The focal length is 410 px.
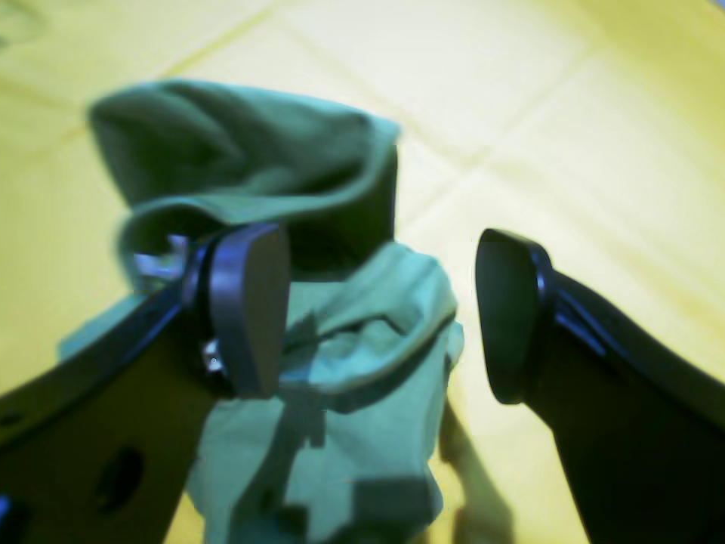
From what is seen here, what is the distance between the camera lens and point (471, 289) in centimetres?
28.9

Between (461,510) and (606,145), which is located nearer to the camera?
(461,510)

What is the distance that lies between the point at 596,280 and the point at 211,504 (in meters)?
0.283

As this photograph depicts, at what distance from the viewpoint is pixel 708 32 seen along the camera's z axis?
0.388m

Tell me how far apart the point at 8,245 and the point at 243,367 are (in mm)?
294

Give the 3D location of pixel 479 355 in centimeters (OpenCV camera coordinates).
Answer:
(7.9, 5.6, 27.5)

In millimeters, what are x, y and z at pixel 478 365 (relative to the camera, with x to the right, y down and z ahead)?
(78, 62, 273)

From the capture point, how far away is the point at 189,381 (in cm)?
8.4

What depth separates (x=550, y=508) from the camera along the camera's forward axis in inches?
9.74

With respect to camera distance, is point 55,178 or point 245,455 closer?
point 245,455

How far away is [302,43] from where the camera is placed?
13.87 inches

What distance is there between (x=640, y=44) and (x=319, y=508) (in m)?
0.465

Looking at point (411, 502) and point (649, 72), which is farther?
point (649, 72)

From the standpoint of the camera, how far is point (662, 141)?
13.43 inches

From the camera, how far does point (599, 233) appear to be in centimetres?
30.9

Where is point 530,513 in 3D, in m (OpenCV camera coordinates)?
(0.102, 0.146, 0.246)

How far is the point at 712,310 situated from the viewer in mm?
294

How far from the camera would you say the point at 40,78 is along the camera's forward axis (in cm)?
33.0

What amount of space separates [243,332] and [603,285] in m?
0.291

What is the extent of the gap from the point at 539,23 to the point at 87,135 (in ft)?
1.299

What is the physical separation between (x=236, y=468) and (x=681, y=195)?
14.86 inches
